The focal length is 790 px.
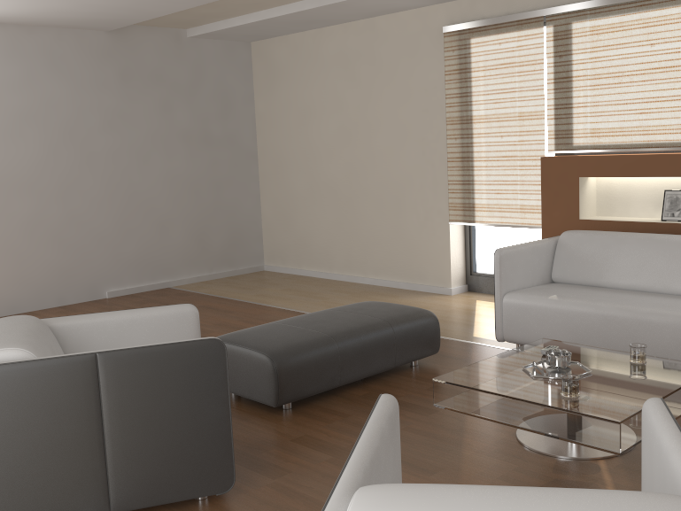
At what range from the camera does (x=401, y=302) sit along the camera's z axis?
6.72 metres

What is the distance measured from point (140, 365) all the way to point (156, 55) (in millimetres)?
5575

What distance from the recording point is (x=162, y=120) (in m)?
7.90

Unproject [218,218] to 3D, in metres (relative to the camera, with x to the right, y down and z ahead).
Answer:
(-1.30, -0.40, 8.43)

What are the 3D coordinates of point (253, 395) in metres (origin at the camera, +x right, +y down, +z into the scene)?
(-0.45, 0.73, 4.10)

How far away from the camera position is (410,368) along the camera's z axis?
473 cm

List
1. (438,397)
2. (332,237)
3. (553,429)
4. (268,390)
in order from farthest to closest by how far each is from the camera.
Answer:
(332,237)
(268,390)
(438,397)
(553,429)

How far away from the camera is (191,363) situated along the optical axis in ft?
9.63

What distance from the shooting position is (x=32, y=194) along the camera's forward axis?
7.08m

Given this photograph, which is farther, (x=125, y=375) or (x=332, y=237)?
(x=332, y=237)

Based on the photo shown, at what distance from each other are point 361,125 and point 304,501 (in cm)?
497

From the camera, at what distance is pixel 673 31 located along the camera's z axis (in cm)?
519

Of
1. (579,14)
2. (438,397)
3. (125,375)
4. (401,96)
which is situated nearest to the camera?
(125,375)

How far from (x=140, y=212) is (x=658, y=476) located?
21.8 feet

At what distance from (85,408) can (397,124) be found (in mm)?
4870

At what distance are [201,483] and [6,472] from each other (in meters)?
0.68

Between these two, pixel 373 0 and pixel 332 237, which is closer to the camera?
pixel 373 0

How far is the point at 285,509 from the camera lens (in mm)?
2978

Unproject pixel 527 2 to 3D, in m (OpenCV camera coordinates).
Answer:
(1.44, -1.96, 6.00)

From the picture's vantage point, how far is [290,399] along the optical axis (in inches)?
158

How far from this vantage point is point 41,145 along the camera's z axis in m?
7.10

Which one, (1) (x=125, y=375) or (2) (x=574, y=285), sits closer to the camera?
(1) (x=125, y=375)

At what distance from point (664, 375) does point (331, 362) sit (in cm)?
166
